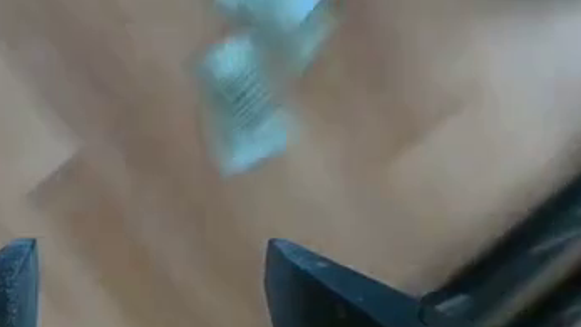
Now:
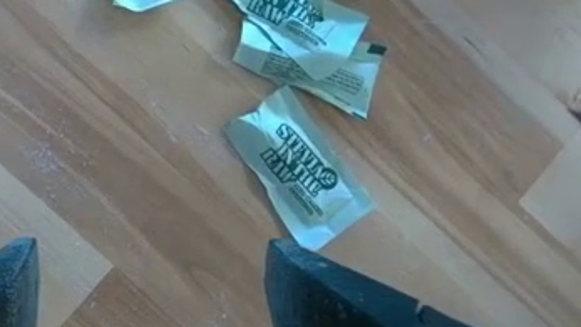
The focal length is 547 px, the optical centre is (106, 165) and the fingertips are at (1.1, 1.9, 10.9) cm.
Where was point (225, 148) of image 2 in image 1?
[192, 72]
